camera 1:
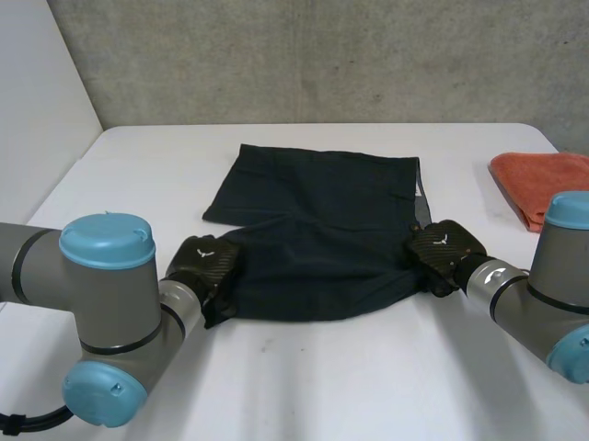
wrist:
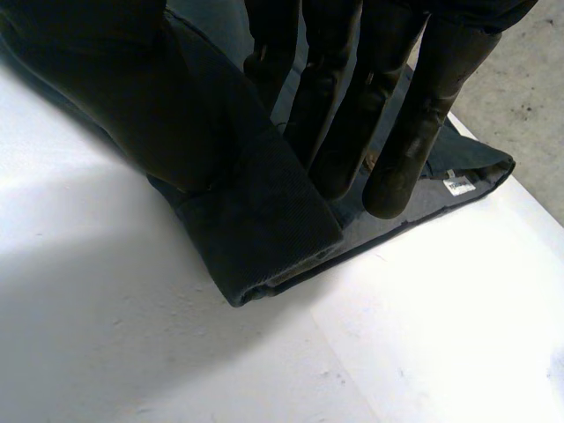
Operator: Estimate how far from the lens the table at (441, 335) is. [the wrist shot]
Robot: 17.7 cm
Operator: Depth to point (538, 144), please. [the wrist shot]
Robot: 51.4 cm
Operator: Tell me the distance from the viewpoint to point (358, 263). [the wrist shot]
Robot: 17.6 cm
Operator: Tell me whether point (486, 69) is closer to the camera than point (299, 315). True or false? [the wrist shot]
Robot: false
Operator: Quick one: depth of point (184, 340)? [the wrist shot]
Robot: 10.6 cm
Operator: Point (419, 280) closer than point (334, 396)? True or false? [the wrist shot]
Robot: false
